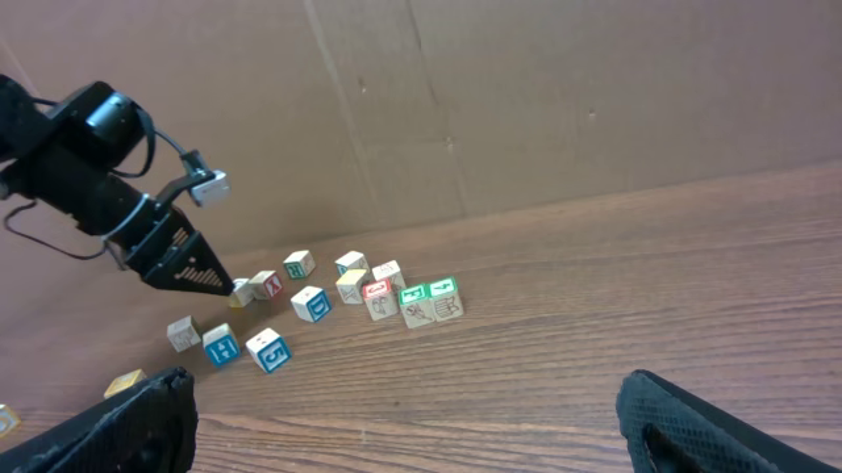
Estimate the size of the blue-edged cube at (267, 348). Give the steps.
Real size ≈ 4.0 cm
Endpoints: (258, 335), (280, 366)
Size in the image = √((280 - 258)² + (366 - 335)²) = 38 px
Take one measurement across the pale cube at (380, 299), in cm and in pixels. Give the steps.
Real size ≈ 3.9 cm
Endpoints: (374, 283), (387, 316)
Size in the image = √((387 - 374)² + (316 - 283)²) = 35 px
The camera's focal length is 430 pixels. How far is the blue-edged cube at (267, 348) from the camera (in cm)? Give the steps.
Depth = focal length · real size / size in the image = 430 · 4.0 / 38 = 45.3 cm
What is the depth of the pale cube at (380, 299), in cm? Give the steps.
Depth = focal length · real size / size in the image = 430 · 3.9 / 35 = 47.9 cm
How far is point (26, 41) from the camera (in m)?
0.766
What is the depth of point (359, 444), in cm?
32.7
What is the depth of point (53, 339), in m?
0.718
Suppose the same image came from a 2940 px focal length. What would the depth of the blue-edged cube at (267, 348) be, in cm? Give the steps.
Depth = focal length · real size / size in the image = 2940 · 4.0 / 38 = 309.5 cm
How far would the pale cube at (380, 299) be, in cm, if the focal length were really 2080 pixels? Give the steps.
Depth = focal length · real size / size in the image = 2080 · 3.9 / 35 = 231.8 cm
